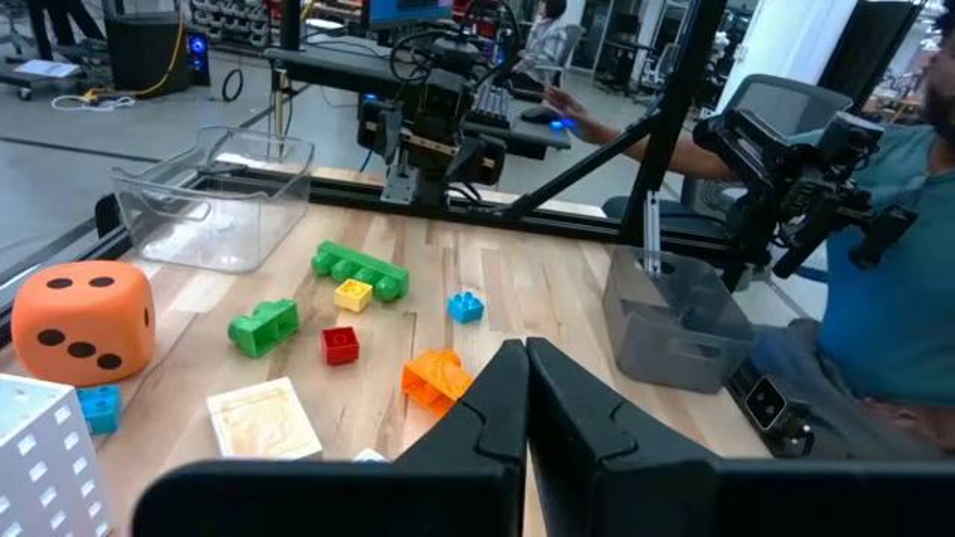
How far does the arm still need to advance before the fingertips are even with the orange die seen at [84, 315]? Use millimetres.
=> 244 millimetres
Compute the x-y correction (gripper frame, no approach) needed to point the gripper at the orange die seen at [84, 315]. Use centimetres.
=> left by 32.3 centimetres, then down by 10.4 centimetres
